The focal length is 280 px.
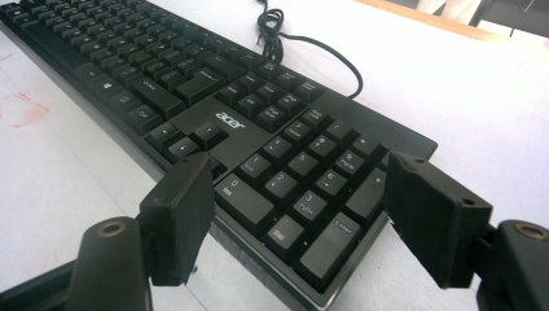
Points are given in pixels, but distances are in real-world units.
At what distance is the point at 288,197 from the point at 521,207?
141 mm

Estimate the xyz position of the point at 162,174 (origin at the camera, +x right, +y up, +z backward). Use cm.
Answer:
(-6.4, -1.1, -16.2)

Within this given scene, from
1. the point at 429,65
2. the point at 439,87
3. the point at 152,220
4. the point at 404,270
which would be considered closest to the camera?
the point at 152,220

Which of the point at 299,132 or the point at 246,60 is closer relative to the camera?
the point at 299,132

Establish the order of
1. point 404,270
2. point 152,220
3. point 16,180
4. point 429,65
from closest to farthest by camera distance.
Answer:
point 152,220 → point 404,270 → point 16,180 → point 429,65

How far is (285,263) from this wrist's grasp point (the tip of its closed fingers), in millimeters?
46

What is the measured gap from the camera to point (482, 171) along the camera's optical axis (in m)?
0.186

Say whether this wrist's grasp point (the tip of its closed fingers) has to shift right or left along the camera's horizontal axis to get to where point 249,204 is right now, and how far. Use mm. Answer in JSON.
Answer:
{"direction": "left", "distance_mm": 21}

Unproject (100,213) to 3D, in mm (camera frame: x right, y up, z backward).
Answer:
(-97, -32, -156)

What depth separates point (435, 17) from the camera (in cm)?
36.6

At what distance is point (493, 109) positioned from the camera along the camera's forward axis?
235mm

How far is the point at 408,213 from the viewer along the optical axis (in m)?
0.087

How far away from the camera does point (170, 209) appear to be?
0.068 m

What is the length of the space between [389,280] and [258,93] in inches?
5.54

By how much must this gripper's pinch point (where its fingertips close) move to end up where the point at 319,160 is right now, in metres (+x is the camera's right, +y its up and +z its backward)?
(0.018, 0.004, -0.053)

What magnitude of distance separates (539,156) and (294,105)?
0.583 feet

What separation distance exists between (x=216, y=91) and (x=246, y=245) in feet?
0.398

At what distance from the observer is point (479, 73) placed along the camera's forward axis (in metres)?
0.276

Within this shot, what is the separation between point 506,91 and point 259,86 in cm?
23.0

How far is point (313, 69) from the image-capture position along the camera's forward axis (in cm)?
26.5

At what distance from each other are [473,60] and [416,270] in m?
0.259

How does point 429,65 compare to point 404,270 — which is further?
point 429,65

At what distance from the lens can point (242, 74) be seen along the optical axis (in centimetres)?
22.2

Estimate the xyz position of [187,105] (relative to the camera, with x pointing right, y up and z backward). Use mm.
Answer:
(-61, 35, -198)

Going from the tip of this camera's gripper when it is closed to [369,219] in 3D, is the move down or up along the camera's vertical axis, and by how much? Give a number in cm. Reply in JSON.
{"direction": "down", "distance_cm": 2.6}

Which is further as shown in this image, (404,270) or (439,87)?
(439,87)

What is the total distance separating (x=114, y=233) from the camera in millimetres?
64
